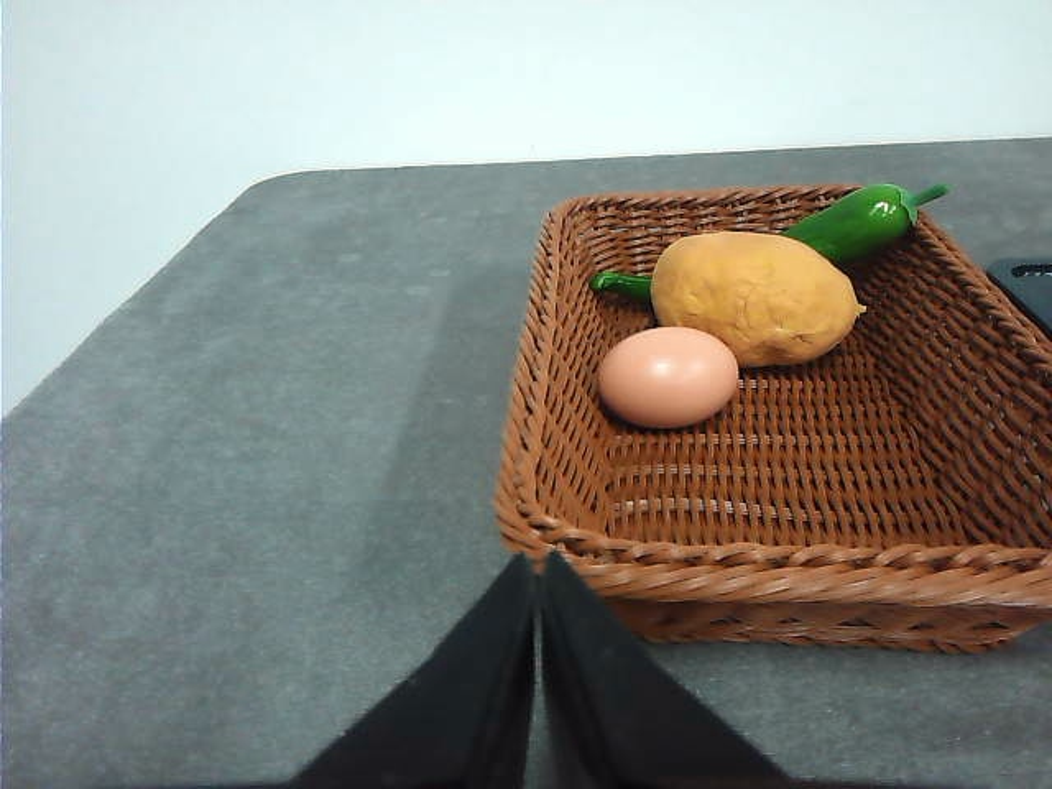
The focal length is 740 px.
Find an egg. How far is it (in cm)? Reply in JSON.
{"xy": [668, 377], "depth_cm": 30.1}
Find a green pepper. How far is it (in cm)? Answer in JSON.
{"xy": [853, 222], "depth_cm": 36.7}
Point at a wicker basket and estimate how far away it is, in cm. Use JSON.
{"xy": [791, 566], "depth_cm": 19.3}
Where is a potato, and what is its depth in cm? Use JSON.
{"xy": [755, 296], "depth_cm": 32.5}
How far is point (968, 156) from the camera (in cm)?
64.8
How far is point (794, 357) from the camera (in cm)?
33.6
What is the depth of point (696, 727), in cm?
7.4
